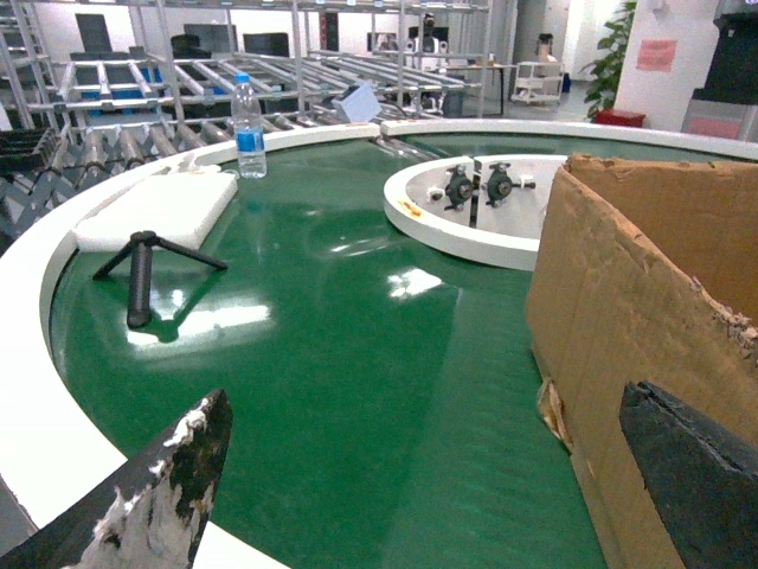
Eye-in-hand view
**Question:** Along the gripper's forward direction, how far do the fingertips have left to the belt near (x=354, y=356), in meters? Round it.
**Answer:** 0.33 meters

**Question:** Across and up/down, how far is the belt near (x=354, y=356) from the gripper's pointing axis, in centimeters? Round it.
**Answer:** 5 centimeters to the left, then 24 centimeters down

